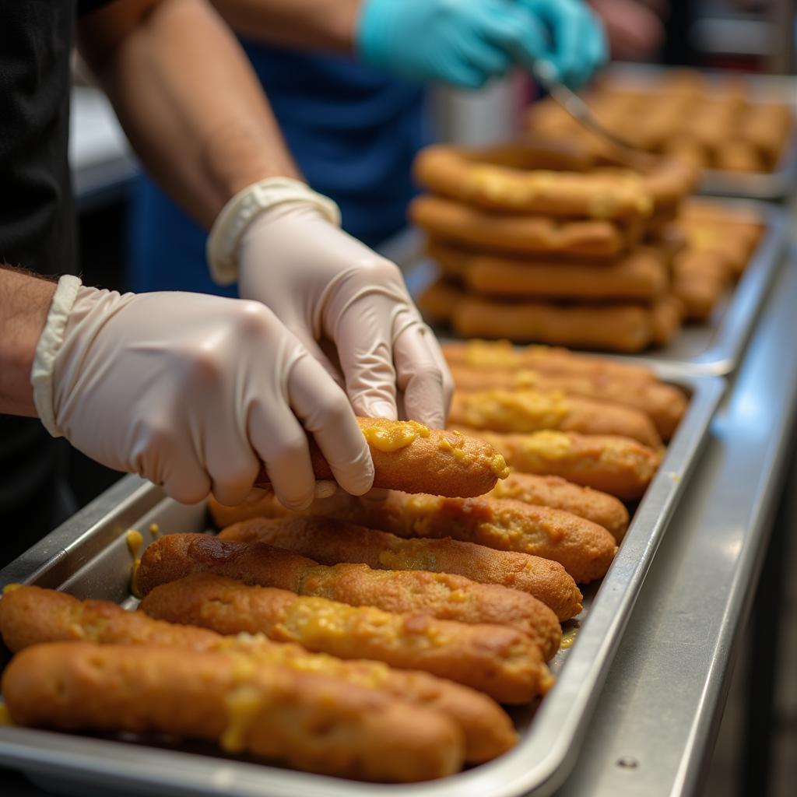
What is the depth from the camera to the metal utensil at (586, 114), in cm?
126.8
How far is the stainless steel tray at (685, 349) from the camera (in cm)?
115.8
